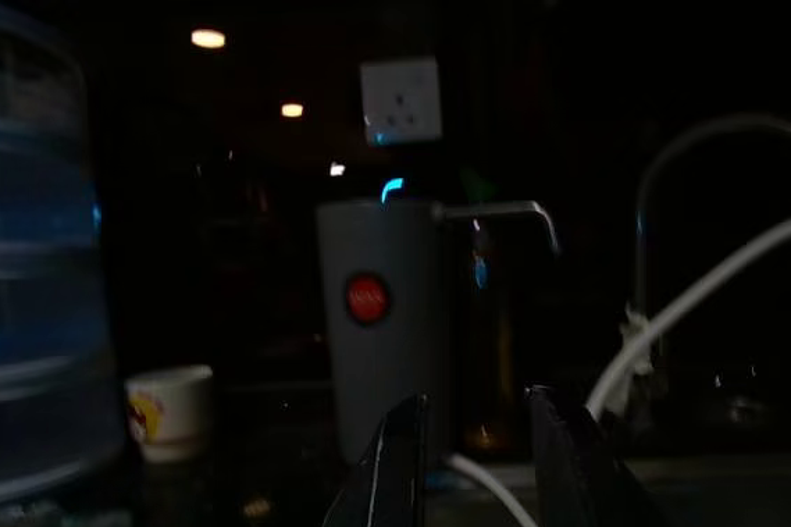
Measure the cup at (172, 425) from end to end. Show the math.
Actual span ≈ 9.8 cm
Opposite edges: (168, 369), (175, 460)
Apparent span = √((175 - 168)² + (460 - 369)²) = 91 px
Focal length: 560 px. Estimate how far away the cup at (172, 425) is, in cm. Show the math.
Distance = focal length × actual span / apparent span = 560 × 9.8 / 91 = 60.3 cm
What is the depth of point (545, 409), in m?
0.097
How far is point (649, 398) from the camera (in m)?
0.591
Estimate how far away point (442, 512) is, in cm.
52.2
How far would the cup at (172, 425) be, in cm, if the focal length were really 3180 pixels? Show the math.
Distance = focal length × actual span / apparent span = 3180 × 9.8 / 91 = 342.5 cm
